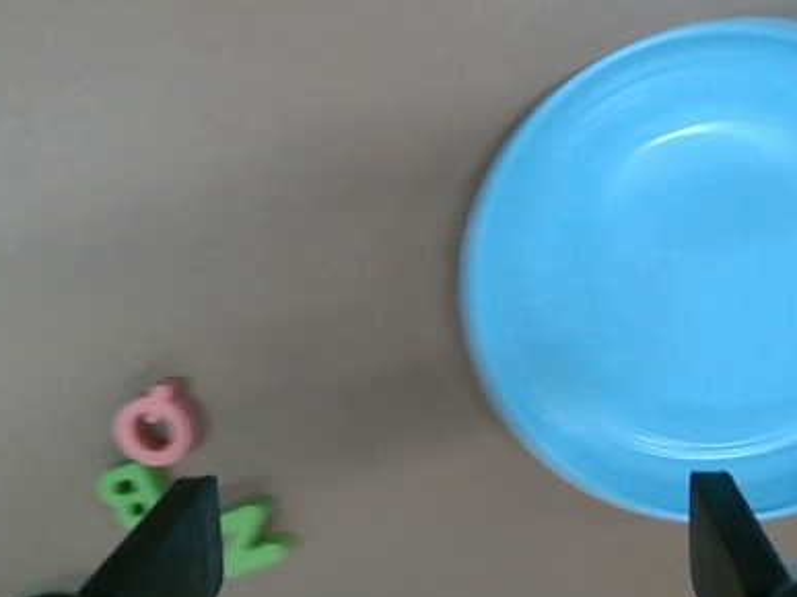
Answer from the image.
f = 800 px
the blue plate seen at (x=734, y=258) target offset from the gripper tips (cm; positive means right and down and forward): [+10, -2, +16]
